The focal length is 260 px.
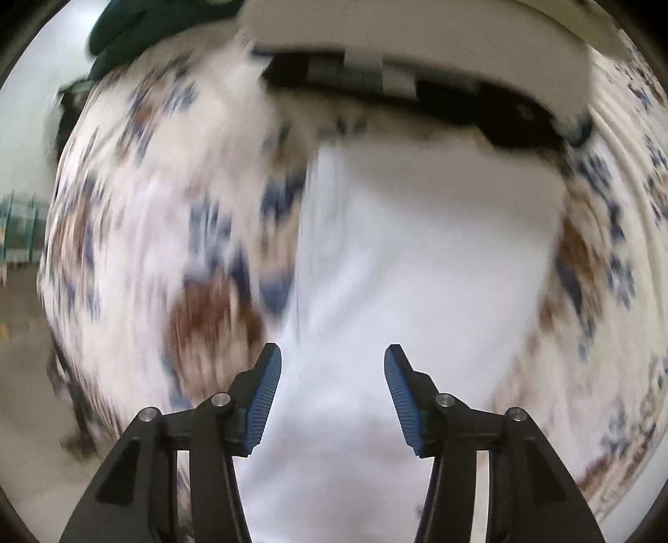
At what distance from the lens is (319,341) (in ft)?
0.742

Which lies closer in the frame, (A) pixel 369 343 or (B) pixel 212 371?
(A) pixel 369 343

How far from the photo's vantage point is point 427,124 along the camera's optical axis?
20.9 cm

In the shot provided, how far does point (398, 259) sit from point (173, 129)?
0.353 meters

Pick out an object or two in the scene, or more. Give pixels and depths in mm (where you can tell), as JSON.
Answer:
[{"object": "white garment", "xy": [417, 250], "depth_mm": 215}, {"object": "bed sheet", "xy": [166, 208], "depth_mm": 268}, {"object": "dark green cloth", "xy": [125, 29]}]

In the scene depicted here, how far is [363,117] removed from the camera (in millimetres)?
222

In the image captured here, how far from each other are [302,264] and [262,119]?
0.177m

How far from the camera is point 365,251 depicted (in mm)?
222

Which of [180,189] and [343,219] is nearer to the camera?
[343,219]

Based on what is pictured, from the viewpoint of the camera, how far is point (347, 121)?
8.86 inches

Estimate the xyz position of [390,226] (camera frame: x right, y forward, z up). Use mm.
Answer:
(51, 220, 50)

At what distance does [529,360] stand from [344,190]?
251 millimetres

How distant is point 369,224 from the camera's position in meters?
0.223

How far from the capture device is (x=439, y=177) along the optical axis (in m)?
0.210

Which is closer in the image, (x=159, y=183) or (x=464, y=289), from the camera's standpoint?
(x=464, y=289)

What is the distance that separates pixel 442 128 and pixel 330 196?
0.450 feet

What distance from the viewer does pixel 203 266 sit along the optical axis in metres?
0.253

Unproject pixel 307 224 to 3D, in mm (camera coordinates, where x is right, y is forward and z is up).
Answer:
(-22, 233, 53)
